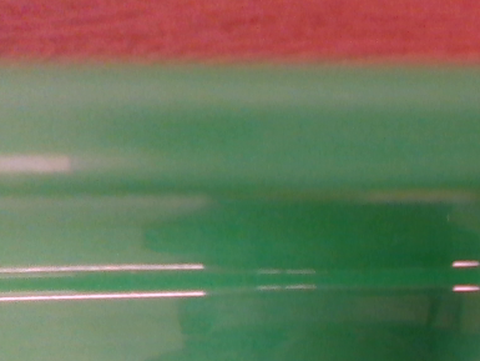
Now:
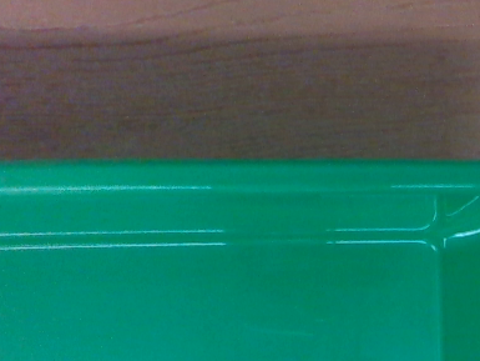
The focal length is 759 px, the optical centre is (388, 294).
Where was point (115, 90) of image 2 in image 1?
out of view
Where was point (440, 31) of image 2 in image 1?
out of view
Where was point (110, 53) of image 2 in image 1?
out of view
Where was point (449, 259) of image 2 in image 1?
out of view
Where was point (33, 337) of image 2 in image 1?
out of view
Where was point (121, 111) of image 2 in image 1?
out of view
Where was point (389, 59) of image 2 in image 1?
out of view
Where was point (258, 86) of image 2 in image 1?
out of view
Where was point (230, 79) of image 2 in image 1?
out of view
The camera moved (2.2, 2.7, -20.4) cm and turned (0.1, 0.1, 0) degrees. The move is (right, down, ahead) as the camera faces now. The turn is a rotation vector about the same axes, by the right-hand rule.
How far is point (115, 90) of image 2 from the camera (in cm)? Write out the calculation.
In image 1: out of view, so can't triangulate
Estimated depth ≈ 38.8 cm
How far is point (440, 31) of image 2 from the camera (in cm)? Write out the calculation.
In image 1: out of view, so can't triangulate
Estimated depth ≈ 40.3 cm
